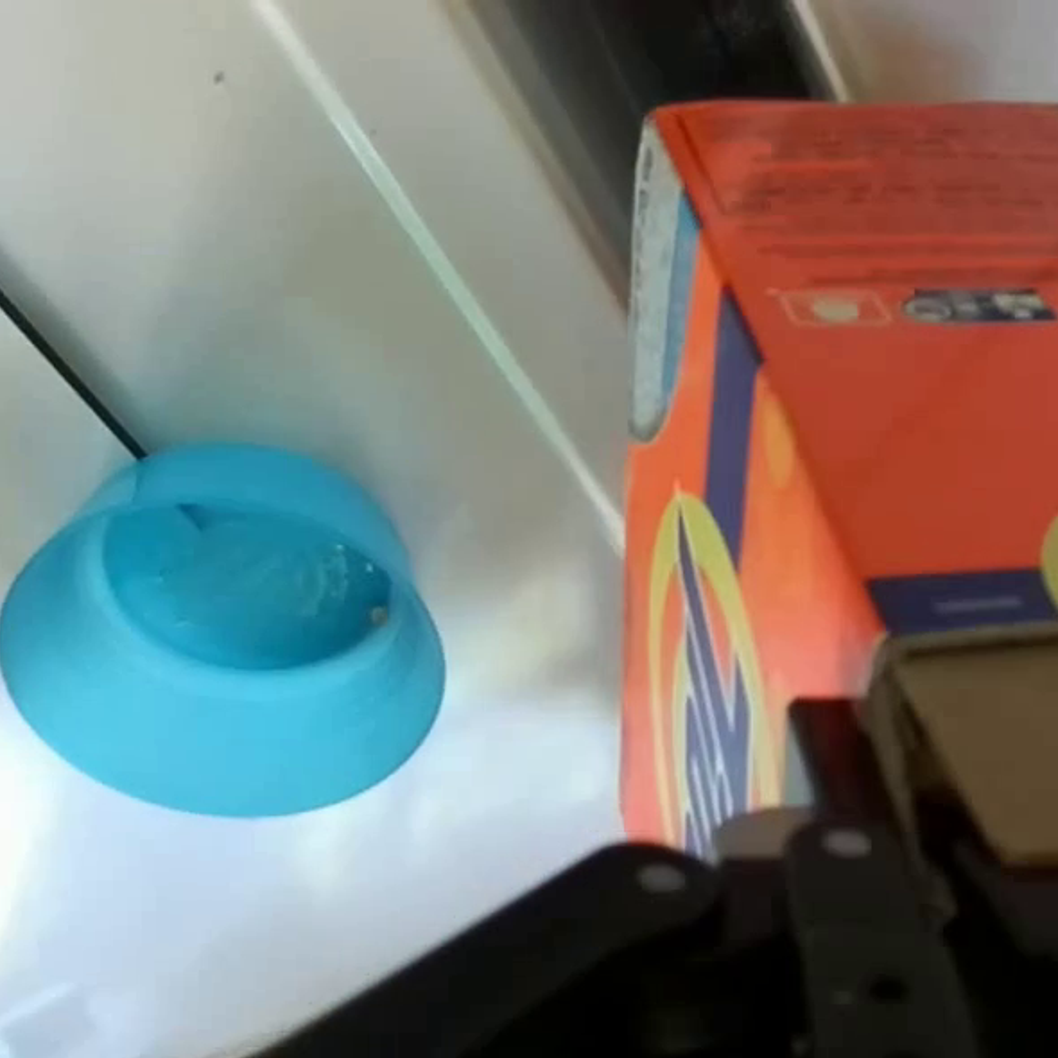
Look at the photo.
> What does the blue bowl measure across? Give it in cm. No need to be exact.
~12 centimetres
